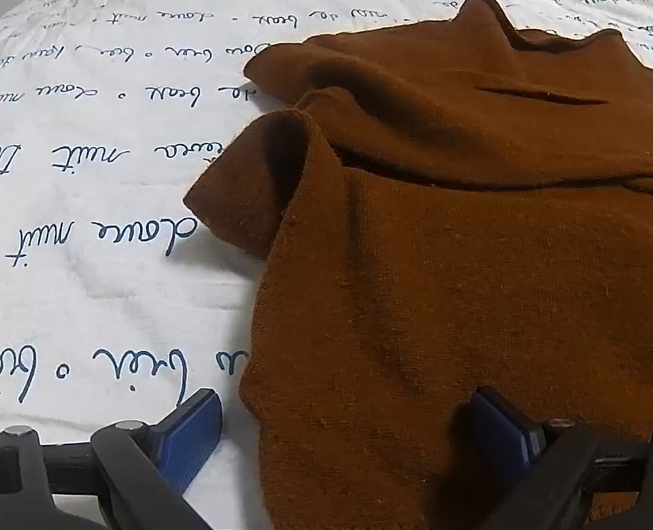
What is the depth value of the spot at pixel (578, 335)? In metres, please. ~0.168 m
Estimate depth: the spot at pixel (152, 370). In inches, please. ~6.5 in
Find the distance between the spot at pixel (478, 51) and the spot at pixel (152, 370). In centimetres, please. ~30.3 cm
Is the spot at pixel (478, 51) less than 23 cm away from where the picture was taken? No
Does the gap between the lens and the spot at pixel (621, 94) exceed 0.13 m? Yes
